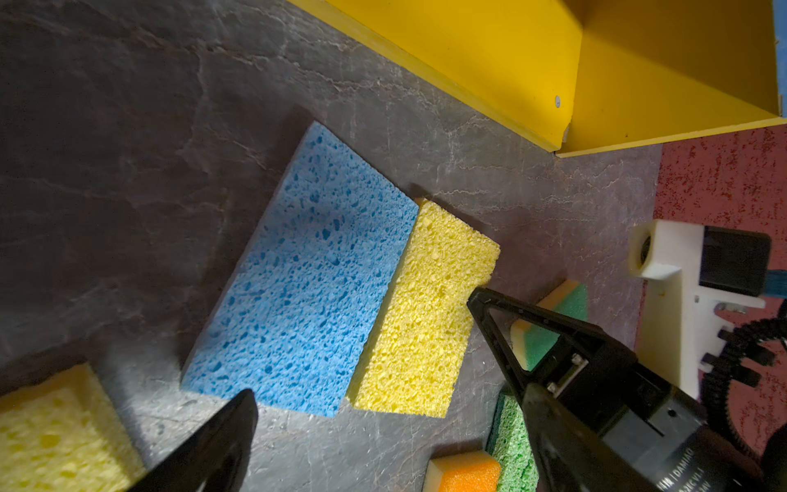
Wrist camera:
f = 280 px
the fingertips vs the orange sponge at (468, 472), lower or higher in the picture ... higher
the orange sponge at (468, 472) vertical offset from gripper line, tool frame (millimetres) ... down: 152
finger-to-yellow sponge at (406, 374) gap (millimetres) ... 79
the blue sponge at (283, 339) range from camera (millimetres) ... 129
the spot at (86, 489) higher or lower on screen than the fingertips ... lower
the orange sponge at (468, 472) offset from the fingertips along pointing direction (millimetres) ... 52
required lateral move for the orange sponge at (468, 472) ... right
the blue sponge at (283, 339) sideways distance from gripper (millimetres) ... left: 50
